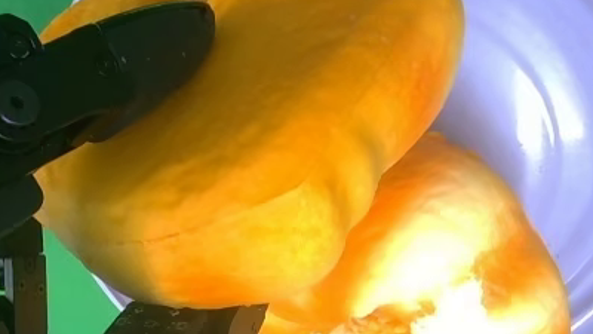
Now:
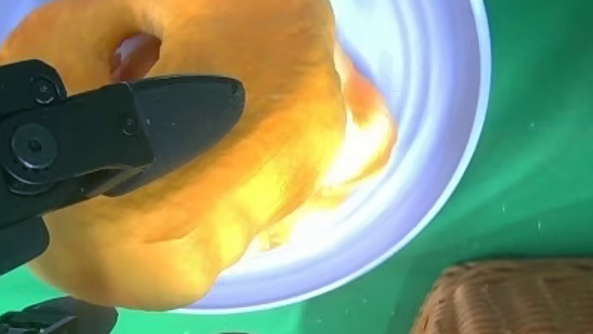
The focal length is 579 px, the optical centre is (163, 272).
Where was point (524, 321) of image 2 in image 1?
out of view
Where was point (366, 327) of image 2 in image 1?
out of view
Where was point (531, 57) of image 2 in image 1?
out of view
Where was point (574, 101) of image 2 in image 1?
out of view
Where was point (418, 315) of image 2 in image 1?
out of view
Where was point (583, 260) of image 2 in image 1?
out of view
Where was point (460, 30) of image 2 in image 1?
out of view
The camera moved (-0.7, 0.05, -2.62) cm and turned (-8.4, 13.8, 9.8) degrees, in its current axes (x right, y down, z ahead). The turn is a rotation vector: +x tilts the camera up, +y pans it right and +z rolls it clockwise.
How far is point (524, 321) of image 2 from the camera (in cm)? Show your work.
Same point in image 1: out of view, so can't triangulate
Estimated depth ≈ 21.8 cm
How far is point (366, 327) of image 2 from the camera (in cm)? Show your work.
Same point in image 1: out of view, so can't triangulate
Estimated depth ≈ 31.0 cm
